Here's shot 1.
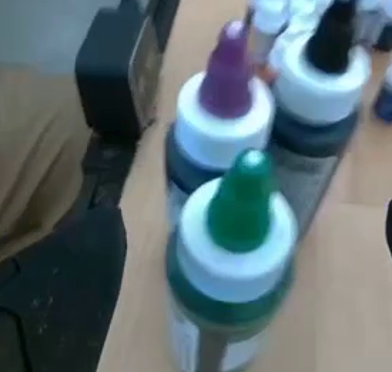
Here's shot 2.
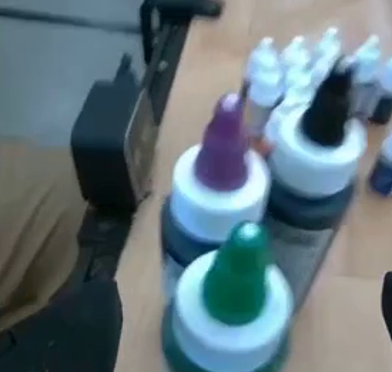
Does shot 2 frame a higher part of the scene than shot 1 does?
Yes.
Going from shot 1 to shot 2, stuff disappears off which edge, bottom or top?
Bottom.
